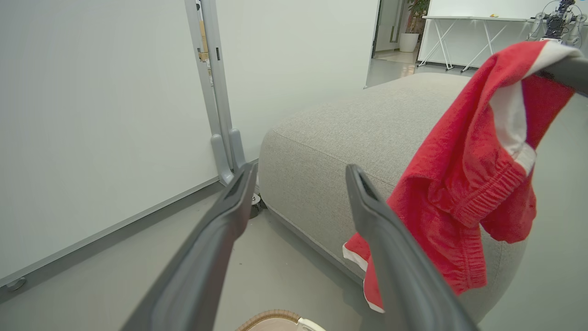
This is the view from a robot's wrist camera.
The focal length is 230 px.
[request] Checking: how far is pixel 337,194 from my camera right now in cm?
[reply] It's about 42.1 centimetres away.
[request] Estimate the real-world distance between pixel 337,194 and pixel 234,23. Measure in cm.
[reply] Around 58.8 centimetres, point to point.
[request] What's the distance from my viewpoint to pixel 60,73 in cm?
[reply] Depth: 43.3 centimetres.
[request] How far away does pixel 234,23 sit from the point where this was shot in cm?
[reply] Maybe 66.1 centimetres.
